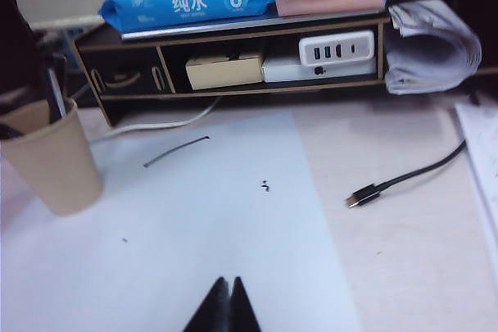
Query: How far ahead of your fingertips is the beige paper cup, counting only the way the gripper faces?
Result: 20.1 cm
Query: how far left or right do the fingers have to go to be in line with the beige paper cup
Result: left 18.1 cm
